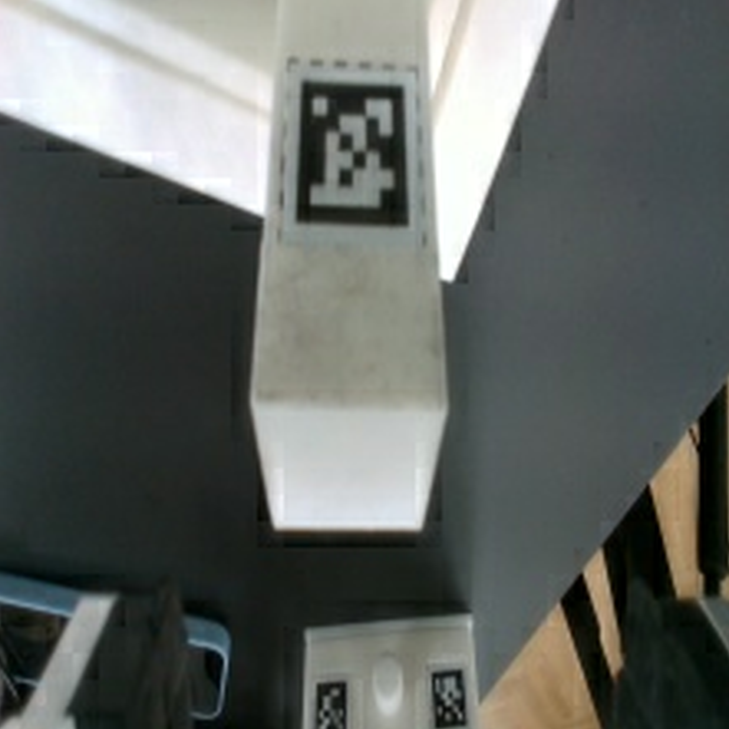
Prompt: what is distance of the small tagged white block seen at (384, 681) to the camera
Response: Approximately 30.7 centimeters.

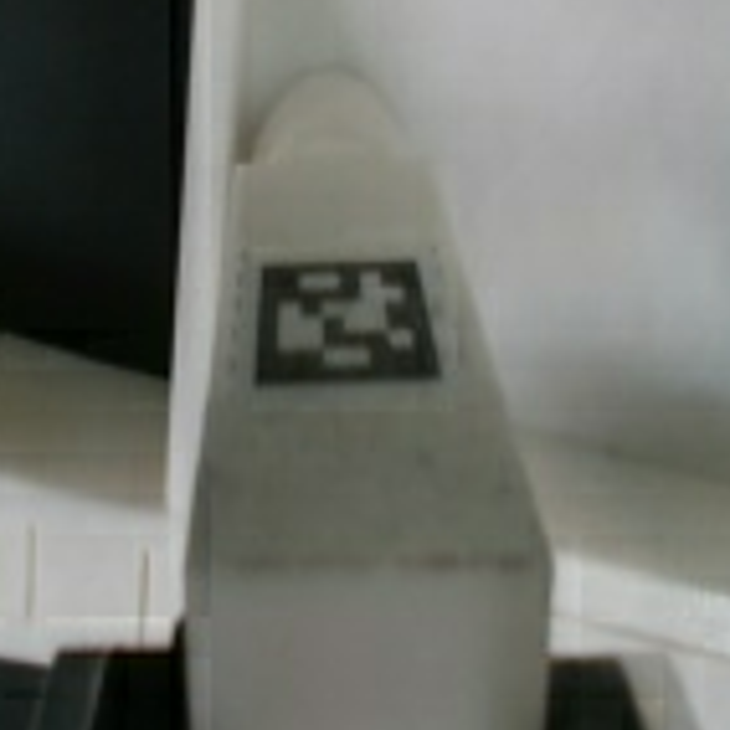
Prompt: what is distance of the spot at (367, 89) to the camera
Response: Approximately 14.9 centimeters.

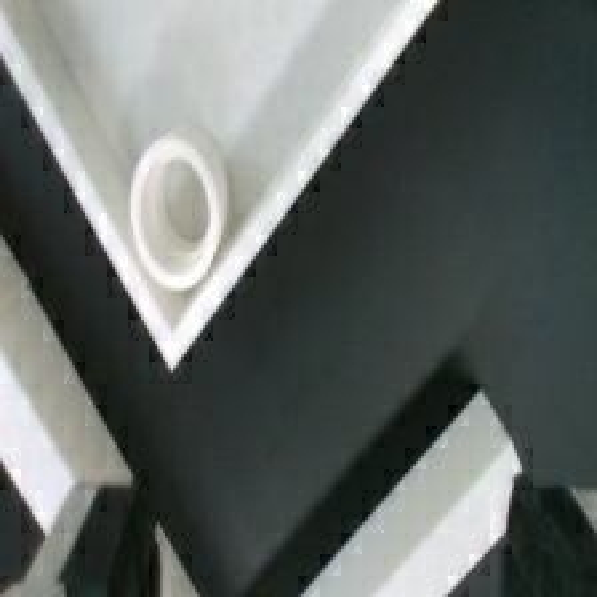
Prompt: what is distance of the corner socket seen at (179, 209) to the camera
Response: Approximately 18.2 centimeters.

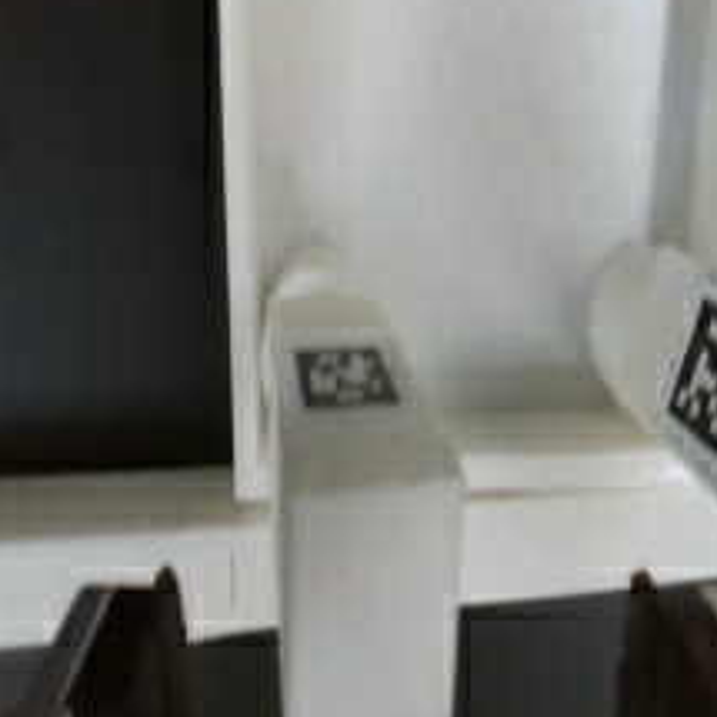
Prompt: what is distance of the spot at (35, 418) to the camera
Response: Approximately 18.6 centimeters.

